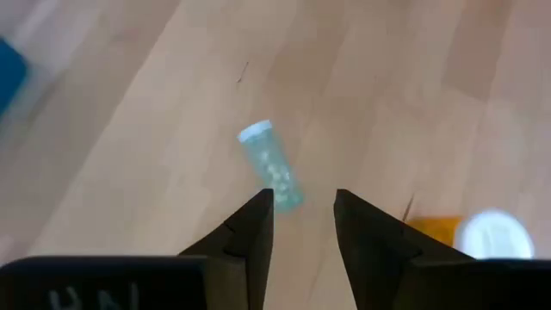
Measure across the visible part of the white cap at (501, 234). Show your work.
Actual size ≈ 4.2 cm
Edge pixels: (456, 234), (529, 234)
Size in the image = 529 - 456 = 73 px
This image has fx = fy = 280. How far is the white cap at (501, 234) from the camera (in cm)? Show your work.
Distance from the camera = focal length * actual size / size in the image = 280 * 4.2 / 73 = 16.1 cm
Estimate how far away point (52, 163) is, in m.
0.190
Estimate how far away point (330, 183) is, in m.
0.215
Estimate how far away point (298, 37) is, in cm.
24.0
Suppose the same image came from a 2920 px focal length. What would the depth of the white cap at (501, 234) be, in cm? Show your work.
Distance from the camera = focal length * actual size / size in the image = 2920 * 4.2 / 73 = 168.0 cm
